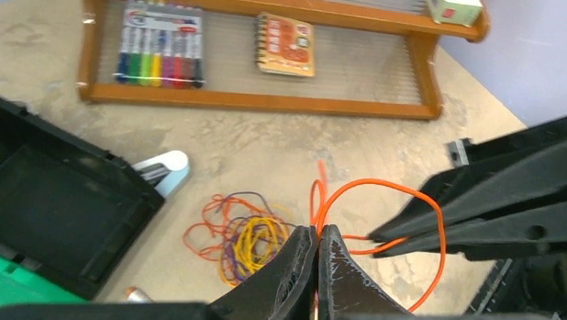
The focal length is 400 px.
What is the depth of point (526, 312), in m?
0.526
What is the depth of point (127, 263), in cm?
41.8
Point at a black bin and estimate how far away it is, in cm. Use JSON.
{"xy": [51, 202], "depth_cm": 41.8}
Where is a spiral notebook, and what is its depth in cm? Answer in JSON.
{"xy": [283, 34], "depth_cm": 58.4}
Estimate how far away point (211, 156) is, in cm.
49.9
